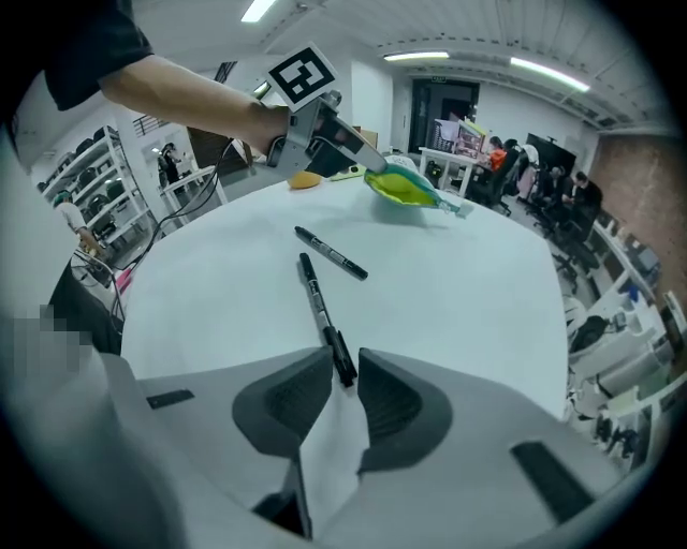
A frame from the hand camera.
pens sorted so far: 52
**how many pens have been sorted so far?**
52 pens have been sorted so far.

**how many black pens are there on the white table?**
two

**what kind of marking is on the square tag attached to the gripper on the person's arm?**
a black and white blocky code

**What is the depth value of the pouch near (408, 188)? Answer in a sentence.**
The camera sees the pouch near (408, 188) at a depth of 9.2 inches.

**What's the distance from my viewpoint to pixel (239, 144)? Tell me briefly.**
In camera coordinates, pixel (239, 144) has a depth of 147.7 inches.

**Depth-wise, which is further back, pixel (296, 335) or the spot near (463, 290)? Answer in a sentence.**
Between pixel (296, 335) and the spot near (463, 290), the one lying at greater depth is the spot near (463, 290).

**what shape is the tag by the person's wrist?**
square

